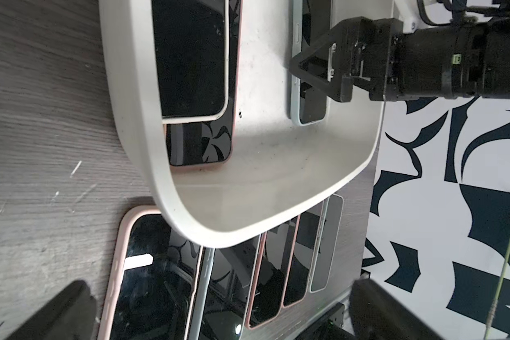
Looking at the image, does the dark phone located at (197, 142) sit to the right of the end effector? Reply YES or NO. NO
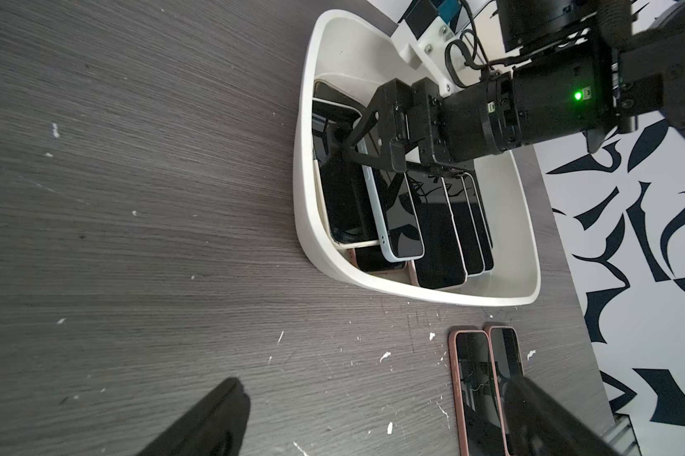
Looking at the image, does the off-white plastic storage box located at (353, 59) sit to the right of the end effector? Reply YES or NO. NO
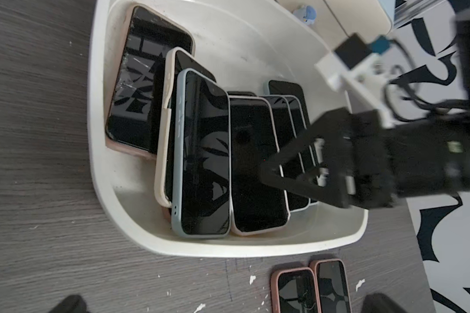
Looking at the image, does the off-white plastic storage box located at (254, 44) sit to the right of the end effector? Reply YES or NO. YES
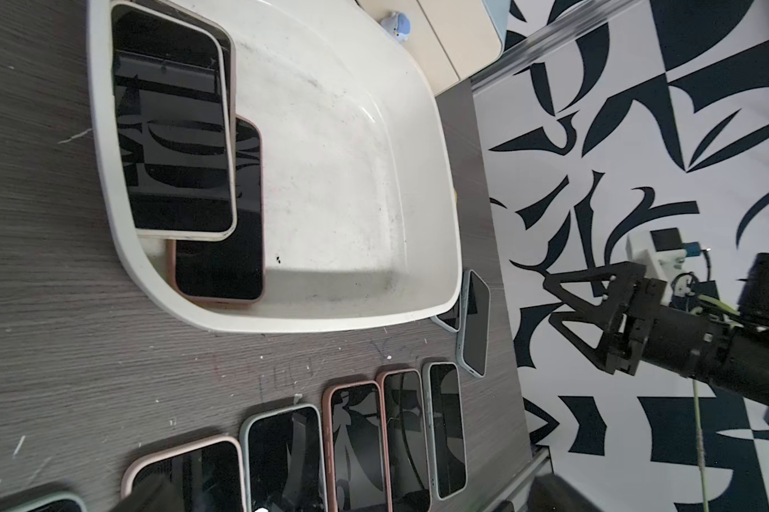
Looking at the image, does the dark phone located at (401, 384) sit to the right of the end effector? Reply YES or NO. YES
